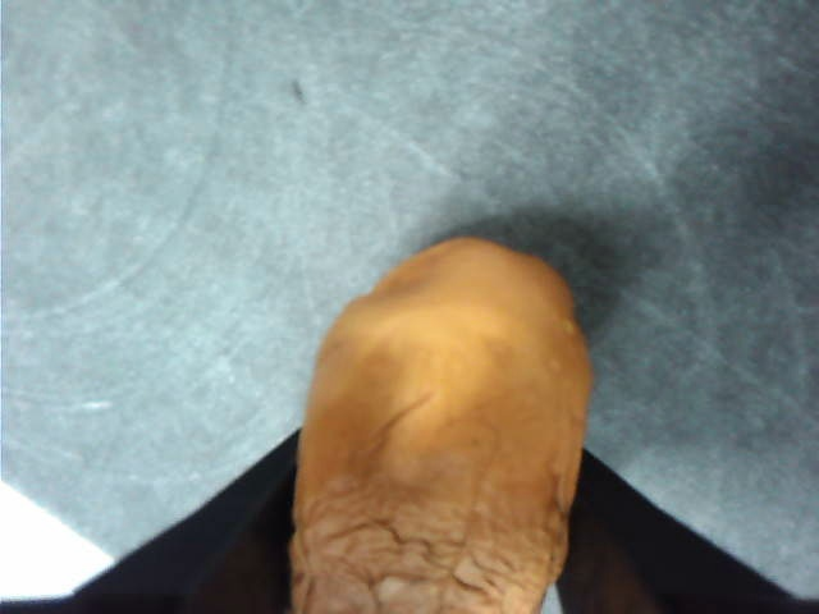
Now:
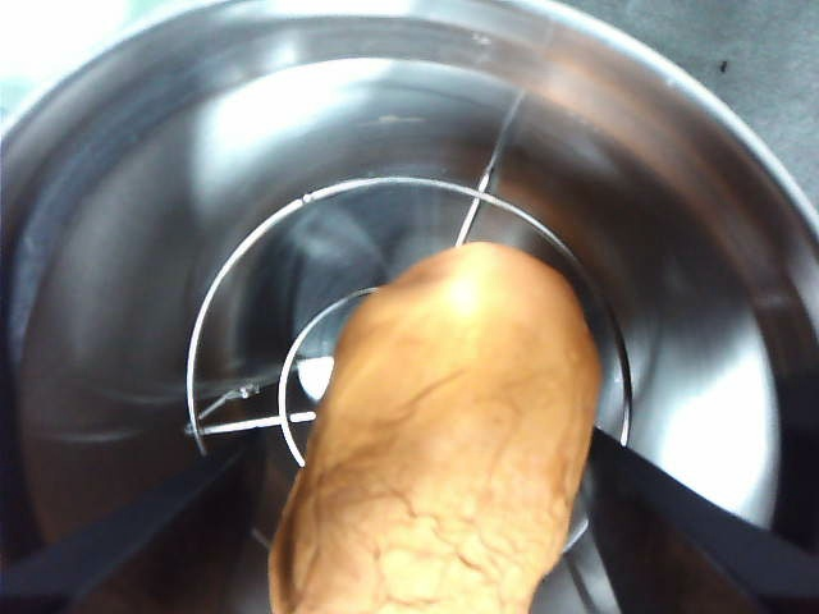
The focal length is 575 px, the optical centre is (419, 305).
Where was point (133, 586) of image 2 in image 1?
on the gripper
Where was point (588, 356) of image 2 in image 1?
moved
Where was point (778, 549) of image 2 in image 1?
on the gripper
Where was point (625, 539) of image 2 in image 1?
on the gripper
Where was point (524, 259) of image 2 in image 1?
moved
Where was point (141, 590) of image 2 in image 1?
on the gripper
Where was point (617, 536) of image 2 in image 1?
on the gripper
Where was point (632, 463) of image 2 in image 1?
on the gripper
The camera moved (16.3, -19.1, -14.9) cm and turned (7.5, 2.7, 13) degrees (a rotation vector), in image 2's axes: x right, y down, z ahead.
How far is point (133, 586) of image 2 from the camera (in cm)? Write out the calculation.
In image 1: it moves with the camera, so can't triangulate
Depth by eye ~ 7.6 cm
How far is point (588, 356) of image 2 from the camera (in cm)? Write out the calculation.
In image 1: it moved, so can't triangulate
Depth by eye ~ 9.9 cm
